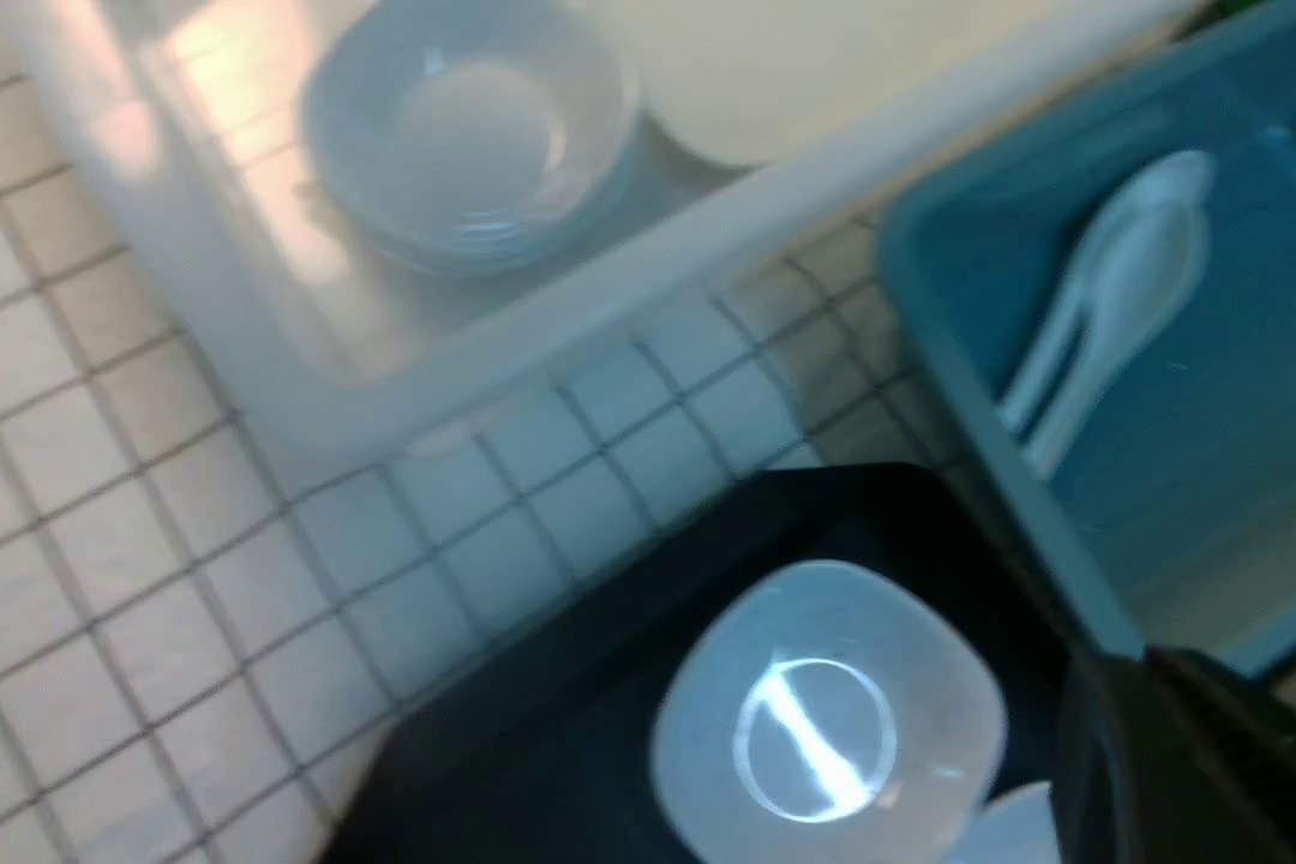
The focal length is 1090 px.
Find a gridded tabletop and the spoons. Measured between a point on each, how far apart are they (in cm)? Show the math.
Gridded tabletop: at (131, 541), depth ~ 42.8 cm
Spoons: at (1103, 299), depth ~ 50.3 cm
Offset across the image ~ 41.9 cm
Depth offset = 50.3 - 42.8 = 7.5 cm
Straight-line distance = sqrt(offset across the image**2 + depth offset**2) = sqrt(41.9**2 + 7.5**2) = 42.6 cm
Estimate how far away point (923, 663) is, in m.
0.45
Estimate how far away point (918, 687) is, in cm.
44.9
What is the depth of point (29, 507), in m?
0.43
